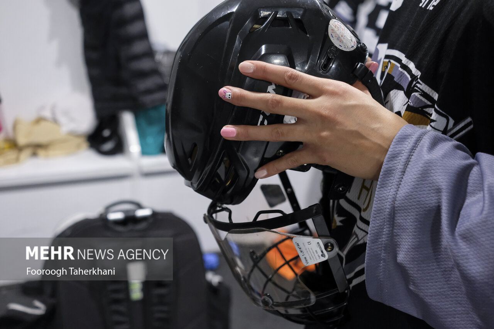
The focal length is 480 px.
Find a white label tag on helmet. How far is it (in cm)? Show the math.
Location: (310, 250)
Edges: (293, 238), (325, 260)
Apparent span = √((325 - 293)² + (260 - 238)²) = 39 px
True span ≈ 4.0 cm
Distance = focal length · true span / apparent span = 480 · 4.0 / 39 = 49.2 cm
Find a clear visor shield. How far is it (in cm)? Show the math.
Location: (273, 263)
Edges: (204, 218), (337, 289)
Apparent span = √((337 - 204)² + (289 - 218)²) = 151 px
True span ≈ 17.1 cm
Distance = focal length · true span / apparent span = 480 · 17.1 / 151 = 54.4 cm
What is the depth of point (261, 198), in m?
0.562
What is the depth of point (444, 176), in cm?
39.2
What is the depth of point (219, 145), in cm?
48.0
